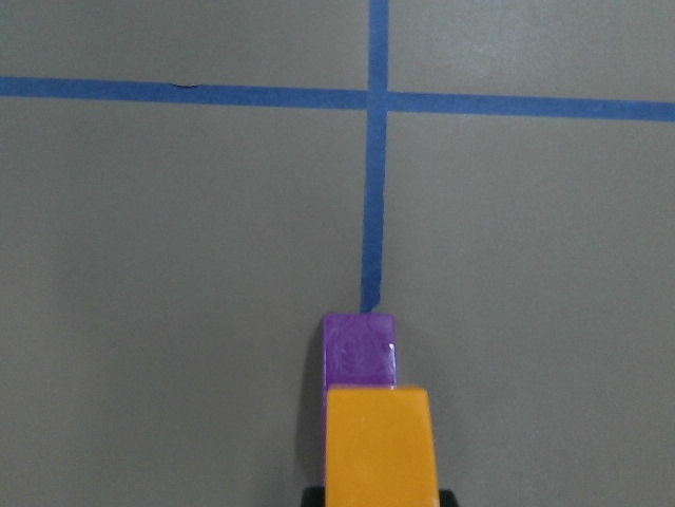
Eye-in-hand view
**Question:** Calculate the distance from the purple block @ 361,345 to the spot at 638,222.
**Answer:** A string stretched from the purple block @ 361,345 to the spot at 638,222 would measure 0.152 meters.

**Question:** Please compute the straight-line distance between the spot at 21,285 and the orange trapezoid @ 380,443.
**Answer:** Straight-line distance, the spot at 21,285 to the orange trapezoid @ 380,443: 0.190 meters.

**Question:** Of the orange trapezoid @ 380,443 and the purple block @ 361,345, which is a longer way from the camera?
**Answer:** In this photo, of the orange trapezoid @ 380,443 and the purple block @ 361,345, the more distant one is the purple block.

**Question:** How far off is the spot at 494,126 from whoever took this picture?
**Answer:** The range from the camera to the spot at 494,126 is 0.242 meters.

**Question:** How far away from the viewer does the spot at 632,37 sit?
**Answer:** In camera coordinates, the spot at 632,37 has a depth of 0.246 meters.

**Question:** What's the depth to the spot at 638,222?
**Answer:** The spot at 638,222 appears at a camera distance of 0.239 meters.

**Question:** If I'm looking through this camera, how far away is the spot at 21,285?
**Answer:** From where the picture was taken, the spot at 21,285 is about 0.233 meters away.

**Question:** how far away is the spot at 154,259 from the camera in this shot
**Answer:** Along the camera's viewing axis, the spot at 154,259 is 0.234 meters out.

